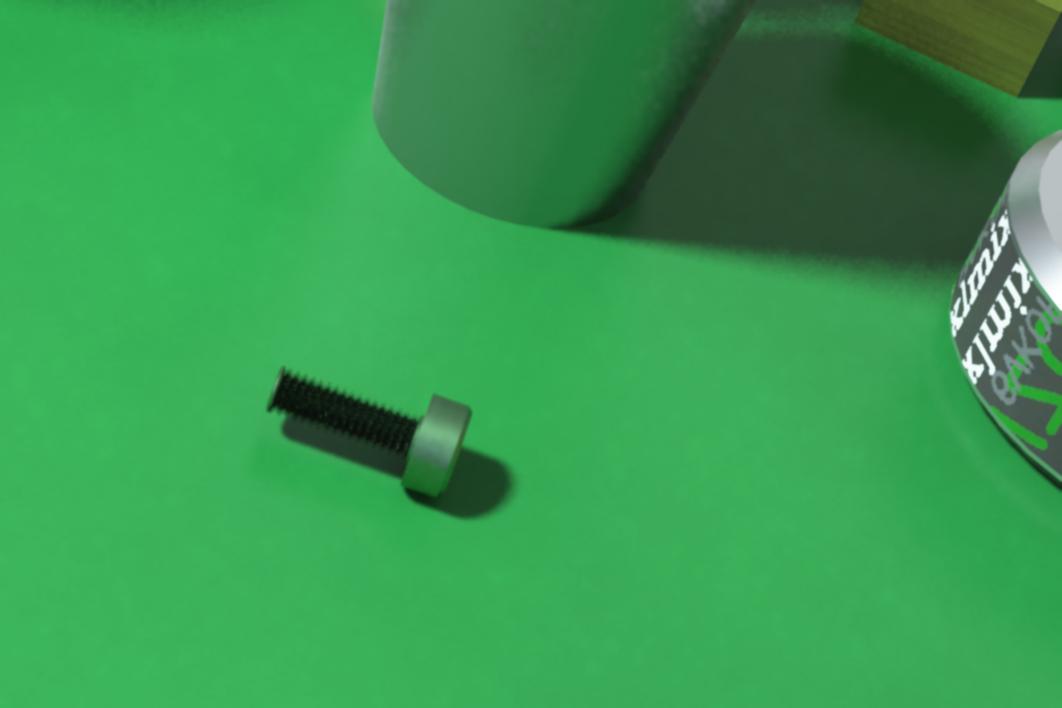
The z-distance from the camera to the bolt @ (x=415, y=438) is 38.6 centimeters.
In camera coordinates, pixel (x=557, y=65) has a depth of 42.0 centimeters.
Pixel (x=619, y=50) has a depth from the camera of 41.8 centimeters.
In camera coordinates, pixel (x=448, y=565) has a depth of 38.2 centimeters.
